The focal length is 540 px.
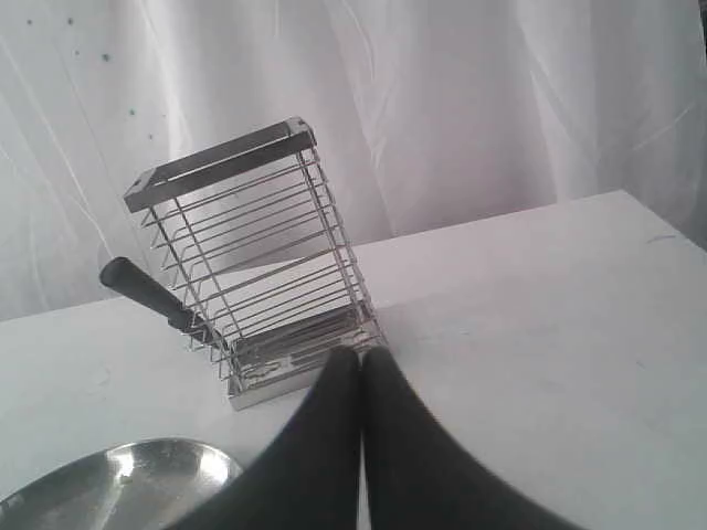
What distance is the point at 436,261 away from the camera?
2.166ft

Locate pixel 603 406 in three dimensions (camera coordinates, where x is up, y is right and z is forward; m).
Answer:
(-0.114, 0.173, 0.378)

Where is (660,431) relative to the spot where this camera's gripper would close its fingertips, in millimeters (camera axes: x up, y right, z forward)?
(-88, 195, 227)

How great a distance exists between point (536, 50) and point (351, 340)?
0.718 metres

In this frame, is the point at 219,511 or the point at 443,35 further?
the point at 443,35

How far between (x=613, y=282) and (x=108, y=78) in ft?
2.352

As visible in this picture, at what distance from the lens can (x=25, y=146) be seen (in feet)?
2.821

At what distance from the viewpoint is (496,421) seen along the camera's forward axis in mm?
390

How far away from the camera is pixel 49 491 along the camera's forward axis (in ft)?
1.379

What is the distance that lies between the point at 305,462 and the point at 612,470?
32.3 centimetres

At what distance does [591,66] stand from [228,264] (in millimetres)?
600

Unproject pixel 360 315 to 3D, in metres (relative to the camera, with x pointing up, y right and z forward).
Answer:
(-0.078, 0.009, 0.573)

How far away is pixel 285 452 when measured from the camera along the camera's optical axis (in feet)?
0.244

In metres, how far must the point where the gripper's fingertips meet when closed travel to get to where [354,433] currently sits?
0.012

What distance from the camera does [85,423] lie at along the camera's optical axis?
1.743ft

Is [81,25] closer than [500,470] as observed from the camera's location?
No

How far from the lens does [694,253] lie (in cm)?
53.0

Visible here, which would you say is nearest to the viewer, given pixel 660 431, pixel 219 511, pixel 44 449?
pixel 219 511

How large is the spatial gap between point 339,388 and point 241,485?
3.6 cm

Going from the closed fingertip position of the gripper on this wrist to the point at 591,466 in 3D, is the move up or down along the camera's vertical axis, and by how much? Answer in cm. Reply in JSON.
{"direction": "down", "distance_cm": 10.6}

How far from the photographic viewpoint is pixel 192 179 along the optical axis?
1.383ft

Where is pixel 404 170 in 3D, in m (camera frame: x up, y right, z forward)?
(0.105, 0.078, 0.809)

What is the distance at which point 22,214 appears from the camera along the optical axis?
3.000ft

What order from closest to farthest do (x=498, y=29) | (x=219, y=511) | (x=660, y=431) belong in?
(x=219, y=511), (x=660, y=431), (x=498, y=29)

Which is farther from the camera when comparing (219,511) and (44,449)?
(44,449)

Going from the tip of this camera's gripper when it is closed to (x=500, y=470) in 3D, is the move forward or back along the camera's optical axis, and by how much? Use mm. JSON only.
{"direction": "forward", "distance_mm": 230}

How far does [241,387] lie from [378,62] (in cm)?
47.0
